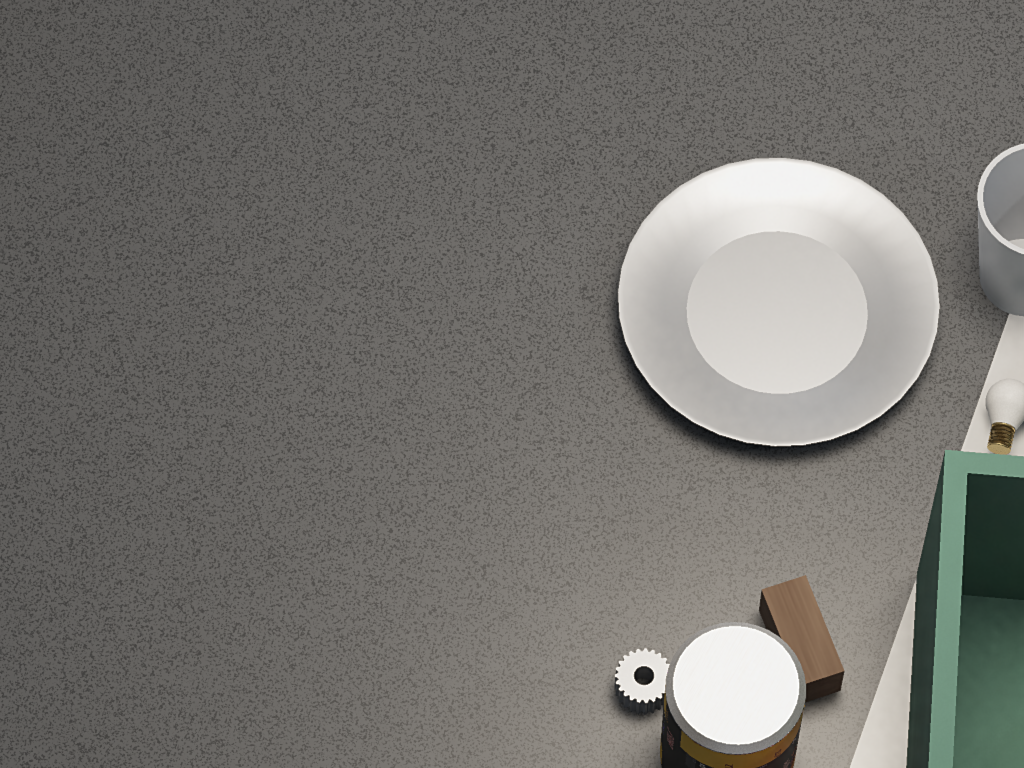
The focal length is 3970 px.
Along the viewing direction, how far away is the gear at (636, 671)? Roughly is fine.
2.2 m
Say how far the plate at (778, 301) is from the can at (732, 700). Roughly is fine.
0.3 m
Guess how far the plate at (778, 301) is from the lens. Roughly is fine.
2.3 m
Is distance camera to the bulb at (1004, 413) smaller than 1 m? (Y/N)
N
